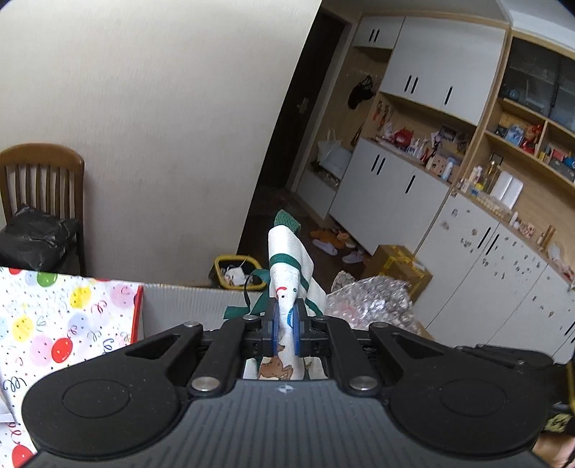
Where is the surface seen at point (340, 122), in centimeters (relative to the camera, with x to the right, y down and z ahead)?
(60.5, -126.3, 267.7)

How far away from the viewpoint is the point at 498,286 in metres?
1.203

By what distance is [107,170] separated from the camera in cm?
84.3

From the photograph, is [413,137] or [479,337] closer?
[479,337]

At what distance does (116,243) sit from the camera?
1026 mm

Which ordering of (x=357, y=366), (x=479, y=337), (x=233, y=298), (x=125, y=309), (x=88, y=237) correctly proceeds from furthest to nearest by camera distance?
(x=479, y=337)
(x=88, y=237)
(x=125, y=309)
(x=233, y=298)
(x=357, y=366)

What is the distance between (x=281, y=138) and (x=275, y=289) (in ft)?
9.295

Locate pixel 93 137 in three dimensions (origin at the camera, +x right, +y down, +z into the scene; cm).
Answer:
(-69.2, -37.3, 74.5)

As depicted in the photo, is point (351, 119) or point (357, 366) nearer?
point (357, 366)

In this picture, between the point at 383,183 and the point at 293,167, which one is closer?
the point at 383,183

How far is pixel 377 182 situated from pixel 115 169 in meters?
1.829

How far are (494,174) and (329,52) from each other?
6.687 feet

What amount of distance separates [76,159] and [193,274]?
0.808 m

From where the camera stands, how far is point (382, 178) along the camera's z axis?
6.531 feet

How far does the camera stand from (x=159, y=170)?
3.111ft

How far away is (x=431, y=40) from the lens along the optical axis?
142.6 centimetres

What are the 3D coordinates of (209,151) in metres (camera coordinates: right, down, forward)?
(-0.295, -0.351, 0.996)

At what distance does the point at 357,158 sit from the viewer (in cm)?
222.2

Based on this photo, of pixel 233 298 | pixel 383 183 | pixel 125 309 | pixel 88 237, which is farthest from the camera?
pixel 383 183

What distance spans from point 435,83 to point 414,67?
259 mm

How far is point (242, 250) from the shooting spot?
6.334ft

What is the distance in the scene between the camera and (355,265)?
7.263 feet

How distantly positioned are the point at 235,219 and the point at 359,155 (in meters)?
1.458
